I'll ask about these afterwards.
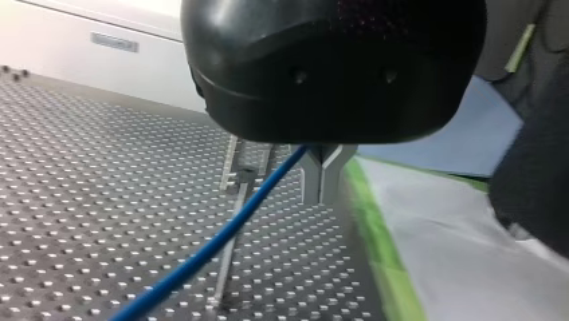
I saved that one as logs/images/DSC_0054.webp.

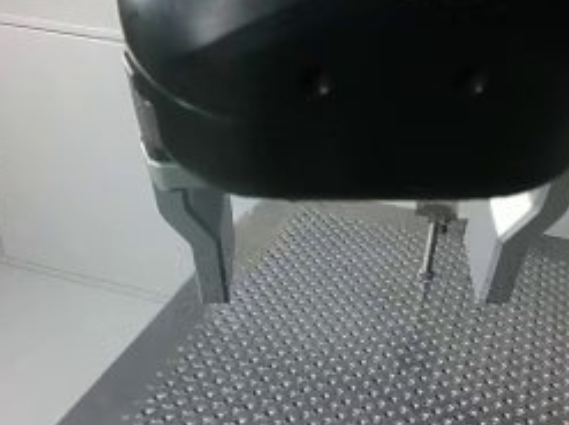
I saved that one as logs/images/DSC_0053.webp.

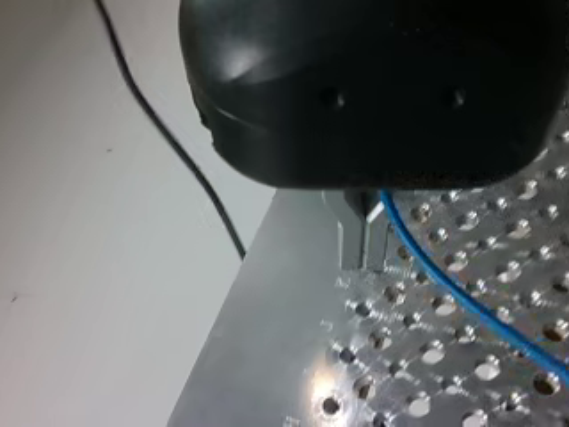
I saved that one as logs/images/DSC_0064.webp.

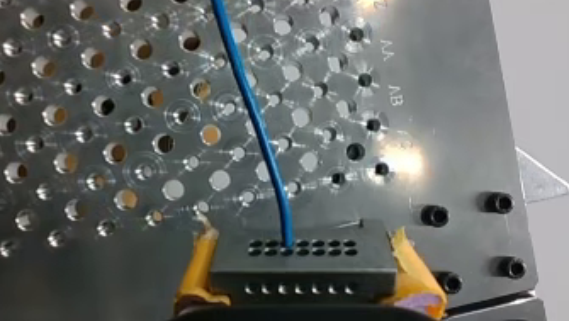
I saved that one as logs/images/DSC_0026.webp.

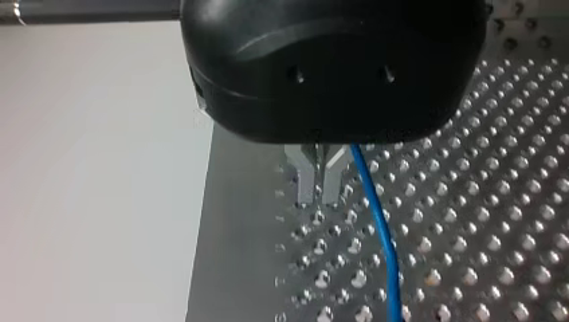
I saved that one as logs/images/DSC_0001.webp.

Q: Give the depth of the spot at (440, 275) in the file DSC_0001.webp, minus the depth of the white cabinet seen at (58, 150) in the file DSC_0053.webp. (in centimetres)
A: -152.7 centimetres.
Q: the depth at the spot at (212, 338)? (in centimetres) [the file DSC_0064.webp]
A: 23.3 centimetres.
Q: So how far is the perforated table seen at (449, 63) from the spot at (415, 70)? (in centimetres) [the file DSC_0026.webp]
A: 1.6 centimetres.
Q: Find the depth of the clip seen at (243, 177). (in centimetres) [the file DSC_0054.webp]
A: 28.5 centimetres.
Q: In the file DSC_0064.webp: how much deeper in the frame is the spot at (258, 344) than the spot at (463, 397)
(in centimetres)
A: 3.5 centimetres.
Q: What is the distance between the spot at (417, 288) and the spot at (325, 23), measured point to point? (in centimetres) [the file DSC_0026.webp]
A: 14.8 centimetres.
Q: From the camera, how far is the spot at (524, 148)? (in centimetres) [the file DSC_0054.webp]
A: 72.9 centimetres.
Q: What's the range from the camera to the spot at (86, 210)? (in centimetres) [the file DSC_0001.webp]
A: 26.7 centimetres.
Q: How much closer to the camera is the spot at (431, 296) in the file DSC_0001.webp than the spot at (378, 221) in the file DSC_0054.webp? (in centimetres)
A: 31.9 centimetres.
